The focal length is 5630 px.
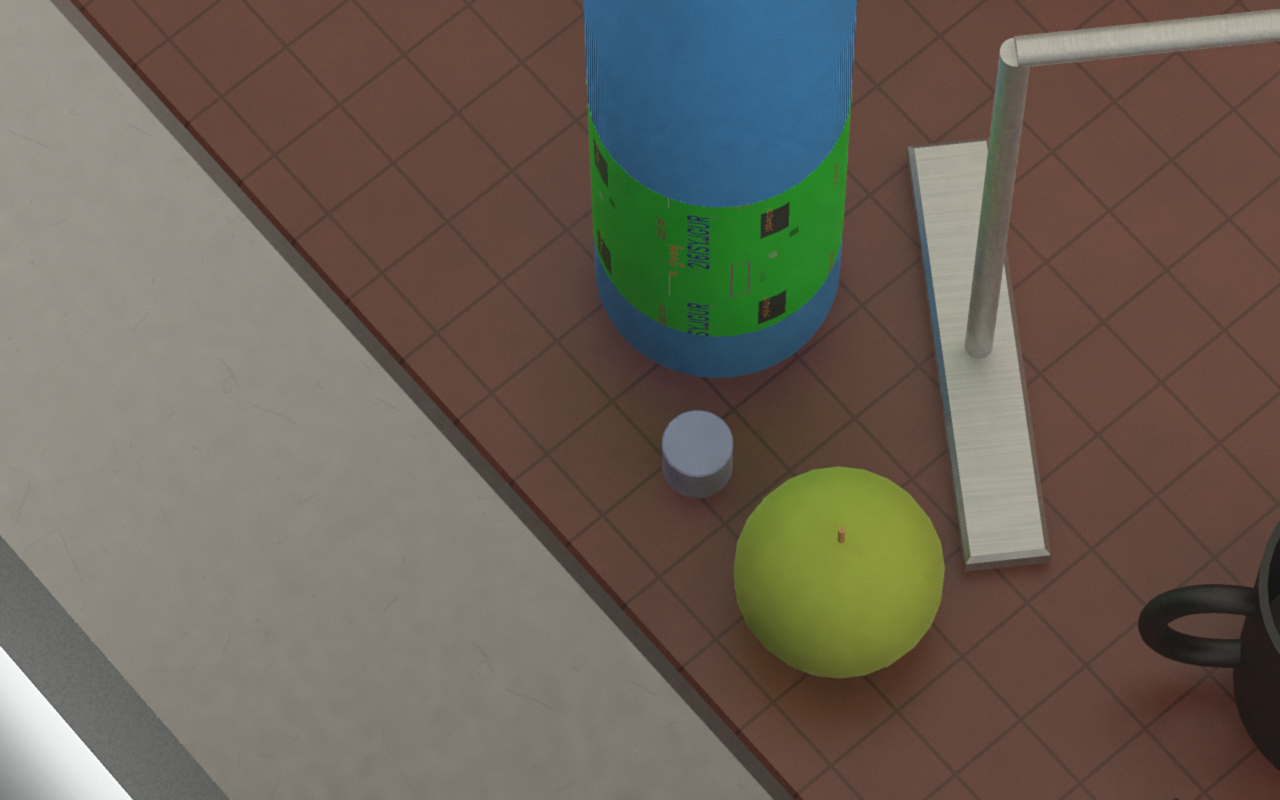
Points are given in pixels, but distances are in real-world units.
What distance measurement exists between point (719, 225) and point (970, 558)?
0.562 ft

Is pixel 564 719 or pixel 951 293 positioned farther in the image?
pixel 564 719

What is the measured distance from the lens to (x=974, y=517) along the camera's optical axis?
77.50 inches

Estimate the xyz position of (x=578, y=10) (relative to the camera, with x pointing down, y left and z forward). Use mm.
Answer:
(-142, 22, 2053)

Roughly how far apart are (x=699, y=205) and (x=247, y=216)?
25.5 centimetres

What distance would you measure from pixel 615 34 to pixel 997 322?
265 millimetres

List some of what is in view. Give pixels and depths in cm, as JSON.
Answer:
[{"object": "mug", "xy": [1236, 654], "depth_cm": 193.3}]

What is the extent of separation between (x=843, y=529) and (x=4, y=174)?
109.4 cm

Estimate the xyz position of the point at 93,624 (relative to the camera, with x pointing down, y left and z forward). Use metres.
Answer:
(0.112, 0.273, 2.816)

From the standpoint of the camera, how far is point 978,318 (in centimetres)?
195.5

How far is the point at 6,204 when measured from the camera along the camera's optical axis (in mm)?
2899

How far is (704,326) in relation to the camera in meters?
1.956

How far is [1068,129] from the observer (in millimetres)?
2034

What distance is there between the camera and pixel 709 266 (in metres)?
1.904

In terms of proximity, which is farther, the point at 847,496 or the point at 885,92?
the point at 885,92

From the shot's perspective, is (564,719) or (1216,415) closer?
(1216,415)

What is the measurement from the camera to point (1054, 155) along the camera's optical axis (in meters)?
2.031

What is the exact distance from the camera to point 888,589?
1907mm
